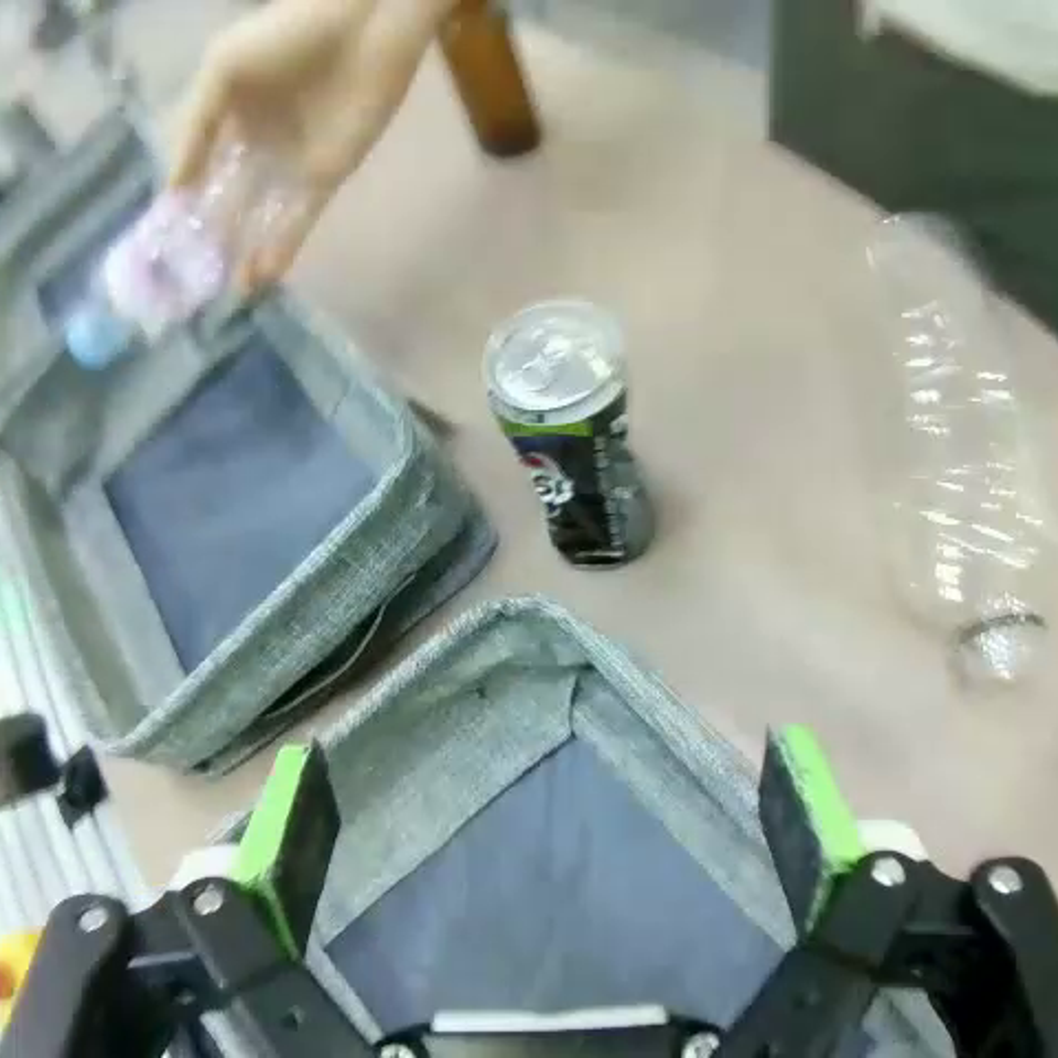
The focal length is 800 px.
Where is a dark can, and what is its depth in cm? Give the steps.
Pixel: (565, 437)
Opposite edges: (511, 446), (626, 425)
Size in the image = √((626 - 511)² + (446 - 425)²) = 117 px
Real size ≈ 4.7 cm
Distance from the camera = focal length · real size / size in the image = 800 · 4.7 / 117 = 32.1 cm
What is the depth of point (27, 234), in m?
0.649
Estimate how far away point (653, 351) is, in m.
0.445
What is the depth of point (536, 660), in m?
0.343
